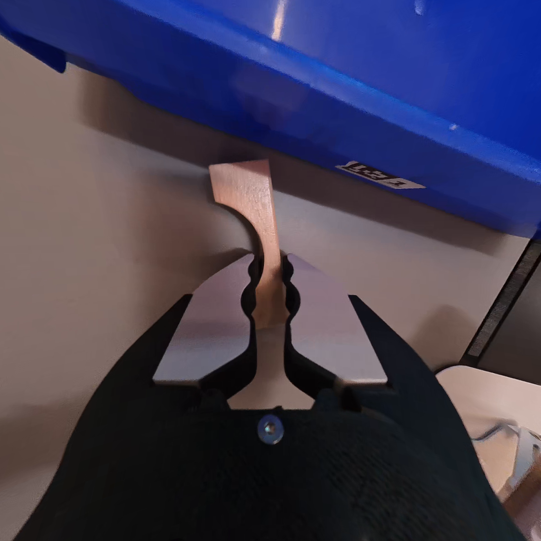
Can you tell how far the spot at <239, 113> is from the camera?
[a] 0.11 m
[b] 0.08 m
b

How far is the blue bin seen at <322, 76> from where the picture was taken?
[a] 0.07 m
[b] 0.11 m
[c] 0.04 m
c

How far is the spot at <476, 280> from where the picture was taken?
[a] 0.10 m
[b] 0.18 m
b

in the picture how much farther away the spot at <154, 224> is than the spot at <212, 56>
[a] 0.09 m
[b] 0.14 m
a

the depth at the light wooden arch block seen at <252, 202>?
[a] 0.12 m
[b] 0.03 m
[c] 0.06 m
a

